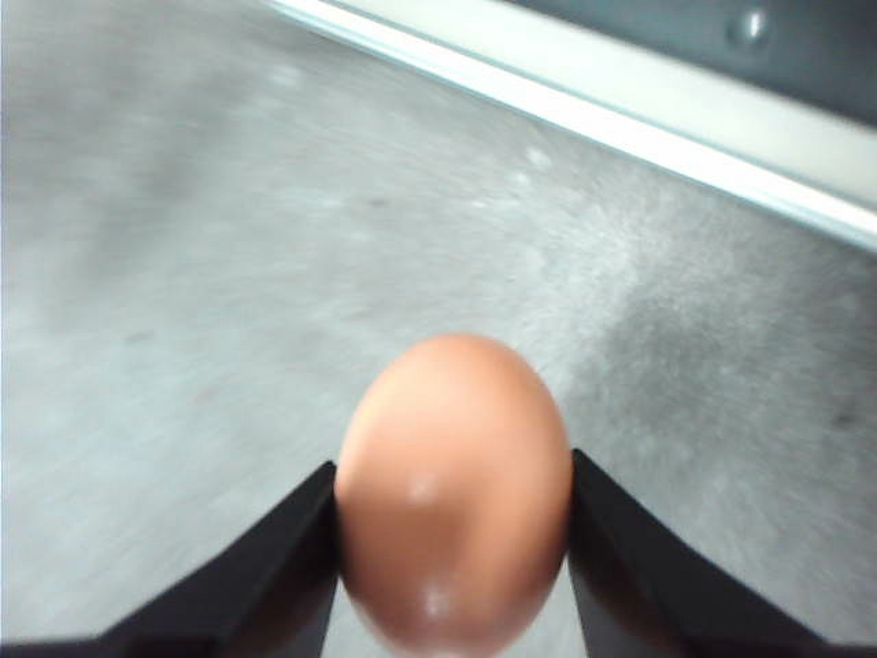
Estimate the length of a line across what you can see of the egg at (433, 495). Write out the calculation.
Real span ≈ 4.0 cm
Edge pixels: (335, 495), (569, 495)
Apparent span = 569 − 335 = 234 px
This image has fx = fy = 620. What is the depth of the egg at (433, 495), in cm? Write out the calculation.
Depth = focal length × real span / apparent span = 620 × 4.0 / 234 = 10.6 cm
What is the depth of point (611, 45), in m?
0.187
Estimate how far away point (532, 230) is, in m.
0.249
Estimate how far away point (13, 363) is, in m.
0.285
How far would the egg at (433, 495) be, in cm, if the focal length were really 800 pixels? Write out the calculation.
Depth = focal length × real span / apparent span = 800 × 4.0 / 234 = 13.7 cm
